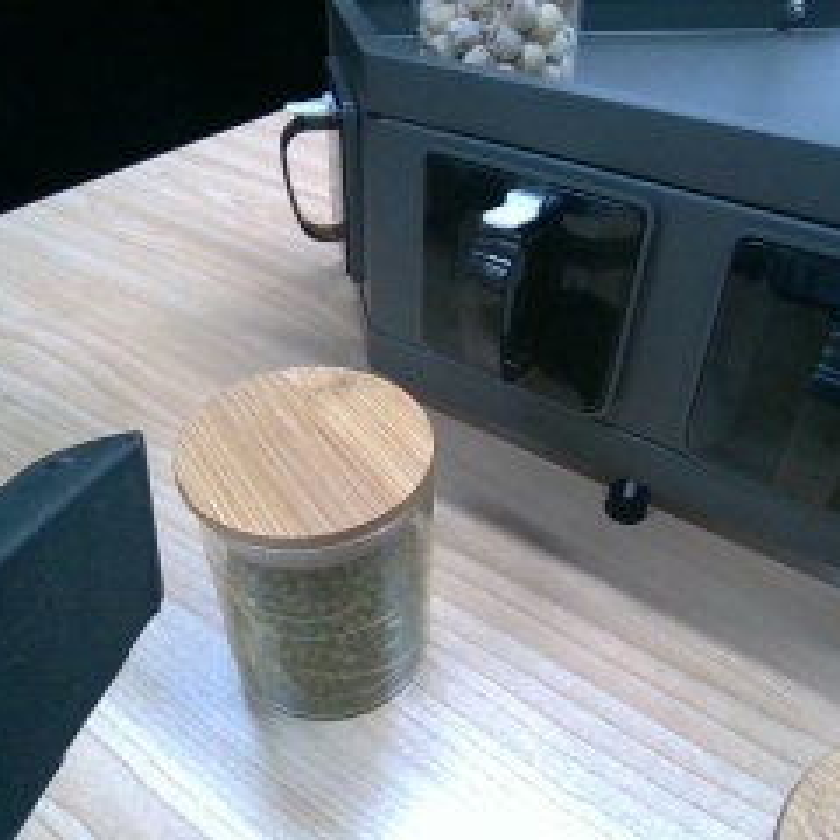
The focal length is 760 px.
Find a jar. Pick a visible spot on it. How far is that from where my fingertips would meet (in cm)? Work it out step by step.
Where the fingertips would meet: at (499, 463), depth ≈ 11.2 cm
Jar: at (306, 533), depth ≈ 17.4 cm
Ahead = object depth − fingertip depth = 17.4 − 11.2 = 6.2 cm
Right of the fingertips ≈ -3.9 cm
Down from the fingertips ≈ 2.0 cm
Total distance = √(ahead² + right² + down²) = √(6.2² + (-3.9)² + 2.0²) = 7.6 cm
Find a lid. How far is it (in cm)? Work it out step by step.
Location: (302, 453)
Edge pixels: (176, 458), (432, 458)
Span in pixels = 432 − 176 = 256 px
Actual span ≈ 6.5 cm
Distance from the camera = focal length × actual span / span in pixels = 760 × 6.5 / 256 = 19.3 cm
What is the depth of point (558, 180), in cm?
23.7
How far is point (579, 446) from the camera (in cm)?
29.1
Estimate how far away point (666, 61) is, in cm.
34.4
